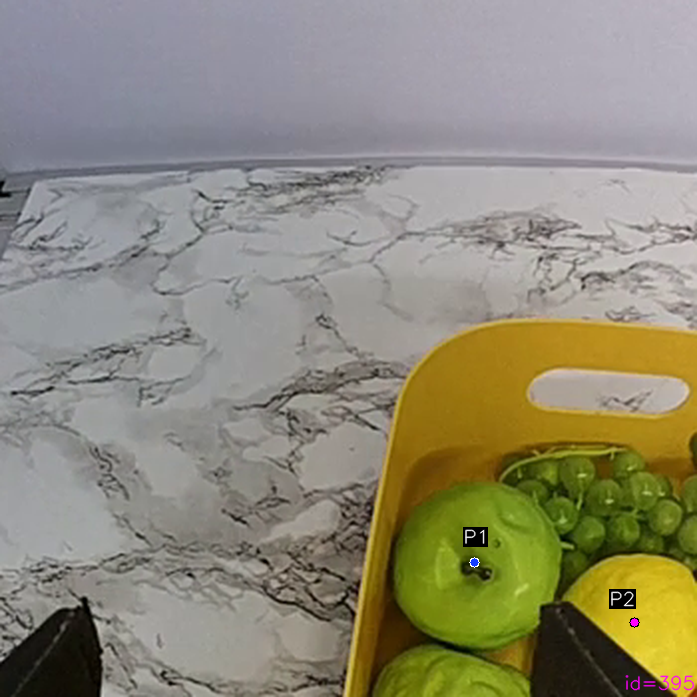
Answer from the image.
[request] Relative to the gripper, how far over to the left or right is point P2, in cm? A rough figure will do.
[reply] right: 13
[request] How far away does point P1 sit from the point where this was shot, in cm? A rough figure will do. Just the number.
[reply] 25
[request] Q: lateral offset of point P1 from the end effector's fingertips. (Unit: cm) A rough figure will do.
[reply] right: 7
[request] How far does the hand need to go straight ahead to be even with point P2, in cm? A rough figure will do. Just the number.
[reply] 9
